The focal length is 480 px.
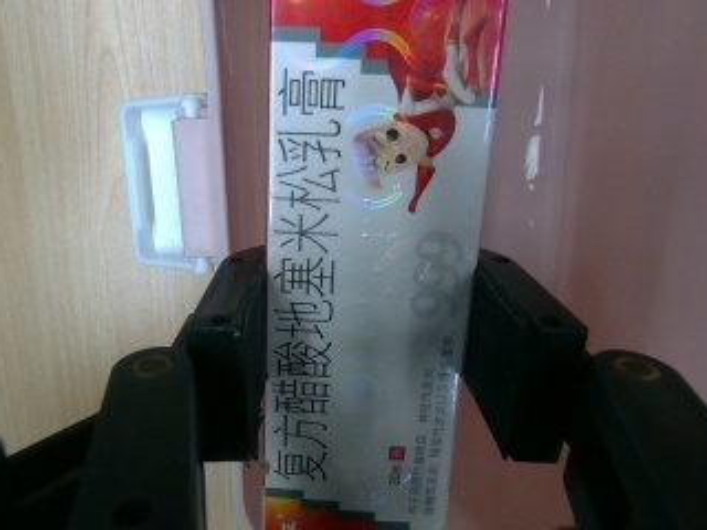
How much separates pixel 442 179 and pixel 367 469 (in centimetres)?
5.9

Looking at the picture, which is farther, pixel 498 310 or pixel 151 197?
pixel 151 197

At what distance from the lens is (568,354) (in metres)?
0.075

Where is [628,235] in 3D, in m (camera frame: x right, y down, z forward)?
(0.142, -0.016, 0.261)

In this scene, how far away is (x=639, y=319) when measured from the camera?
27.3 centimetres

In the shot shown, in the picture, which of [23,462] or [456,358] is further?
[456,358]

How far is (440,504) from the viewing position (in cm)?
10.1

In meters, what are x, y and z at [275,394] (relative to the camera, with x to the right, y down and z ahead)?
(-0.016, 0.026, 0.095)

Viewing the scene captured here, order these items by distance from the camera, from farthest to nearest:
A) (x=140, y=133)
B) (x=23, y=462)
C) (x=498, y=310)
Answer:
(x=140, y=133), (x=498, y=310), (x=23, y=462)

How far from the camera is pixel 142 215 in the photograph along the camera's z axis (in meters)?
0.132

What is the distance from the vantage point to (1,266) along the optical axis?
23.2 cm

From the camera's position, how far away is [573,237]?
0.259 metres

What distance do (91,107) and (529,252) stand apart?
0.230 m

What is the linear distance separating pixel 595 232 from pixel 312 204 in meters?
0.216

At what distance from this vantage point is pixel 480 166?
8.8cm

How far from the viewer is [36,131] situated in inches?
8.62

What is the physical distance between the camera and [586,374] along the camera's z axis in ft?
0.241

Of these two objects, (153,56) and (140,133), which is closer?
(140,133)

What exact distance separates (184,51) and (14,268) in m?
0.140

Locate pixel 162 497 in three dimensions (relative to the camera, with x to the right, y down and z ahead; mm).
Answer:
(-19, 23, 47)

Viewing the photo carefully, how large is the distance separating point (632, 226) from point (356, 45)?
0.228 m

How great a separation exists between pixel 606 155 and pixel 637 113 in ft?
0.077

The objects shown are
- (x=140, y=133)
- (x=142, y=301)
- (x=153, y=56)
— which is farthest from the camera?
(x=142, y=301)
